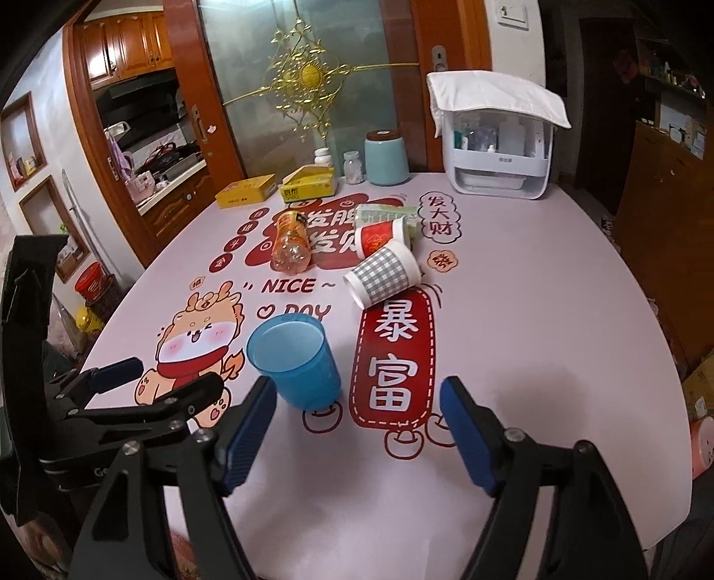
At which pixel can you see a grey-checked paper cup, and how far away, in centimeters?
(384, 274), 33.5 centimeters

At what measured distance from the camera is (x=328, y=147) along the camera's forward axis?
0.71 m

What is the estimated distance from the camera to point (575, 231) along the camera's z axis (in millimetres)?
433

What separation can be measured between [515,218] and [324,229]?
0.40 meters

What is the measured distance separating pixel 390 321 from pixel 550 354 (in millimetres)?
216

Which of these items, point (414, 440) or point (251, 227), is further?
point (251, 227)

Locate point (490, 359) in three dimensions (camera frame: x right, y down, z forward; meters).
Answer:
(0.155, 0.062, 0.289)

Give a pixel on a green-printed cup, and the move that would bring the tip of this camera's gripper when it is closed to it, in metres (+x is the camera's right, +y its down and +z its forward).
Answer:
(388,214), offset (0.050, -0.190, 0.303)

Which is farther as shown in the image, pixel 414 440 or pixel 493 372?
pixel 493 372

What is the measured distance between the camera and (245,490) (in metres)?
0.22

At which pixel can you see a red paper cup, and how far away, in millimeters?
(379, 236), 393 millimeters

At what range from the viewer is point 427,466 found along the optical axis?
224 millimetres

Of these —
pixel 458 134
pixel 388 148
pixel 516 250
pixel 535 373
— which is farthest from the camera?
pixel 388 148

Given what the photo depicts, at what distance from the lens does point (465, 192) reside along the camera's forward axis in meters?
0.56

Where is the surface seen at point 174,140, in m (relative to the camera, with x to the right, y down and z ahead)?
(-1.599, -1.454, 1.641)

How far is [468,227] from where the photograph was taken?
0.47 m

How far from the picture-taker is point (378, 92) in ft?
1.90

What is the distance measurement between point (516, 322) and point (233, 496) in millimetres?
399

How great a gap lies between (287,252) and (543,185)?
594 mm

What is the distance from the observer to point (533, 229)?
1.473 ft
